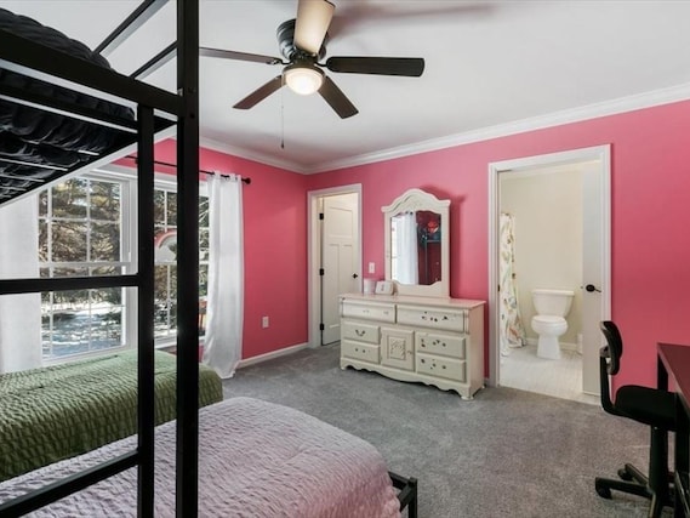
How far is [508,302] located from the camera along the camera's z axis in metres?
4.44

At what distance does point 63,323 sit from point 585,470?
12.4 feet

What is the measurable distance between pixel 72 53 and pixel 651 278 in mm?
3393

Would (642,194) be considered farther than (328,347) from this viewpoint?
No

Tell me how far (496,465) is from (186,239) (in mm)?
2190

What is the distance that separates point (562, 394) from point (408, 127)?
2.78 meters

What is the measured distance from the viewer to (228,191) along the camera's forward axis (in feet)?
12.1

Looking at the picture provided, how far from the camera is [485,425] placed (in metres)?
2.47

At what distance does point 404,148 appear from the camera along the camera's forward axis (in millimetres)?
3779

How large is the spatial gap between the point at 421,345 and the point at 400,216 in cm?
143

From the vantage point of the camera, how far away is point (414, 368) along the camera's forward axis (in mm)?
3249

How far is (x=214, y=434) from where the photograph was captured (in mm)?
1261

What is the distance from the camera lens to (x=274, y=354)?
426 centimetres

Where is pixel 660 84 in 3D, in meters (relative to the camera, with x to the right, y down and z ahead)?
(2.24, -1.24, 2.34)

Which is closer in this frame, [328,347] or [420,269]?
[420,269]

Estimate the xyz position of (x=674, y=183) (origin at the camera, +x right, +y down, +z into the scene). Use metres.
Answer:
(2.42, -0.55, 2.41)

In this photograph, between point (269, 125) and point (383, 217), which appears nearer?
point (269, 125)

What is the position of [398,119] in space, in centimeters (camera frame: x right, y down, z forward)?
(48, -124, 303)

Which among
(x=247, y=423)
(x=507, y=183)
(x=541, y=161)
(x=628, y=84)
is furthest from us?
(x=507, y=183)

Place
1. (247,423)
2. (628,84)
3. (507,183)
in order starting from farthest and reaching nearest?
(507,183) > (628,84) > (247,423)

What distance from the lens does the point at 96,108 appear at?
25.0 inches

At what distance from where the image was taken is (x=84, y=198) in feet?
9.70

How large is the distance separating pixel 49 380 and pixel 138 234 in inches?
73.0
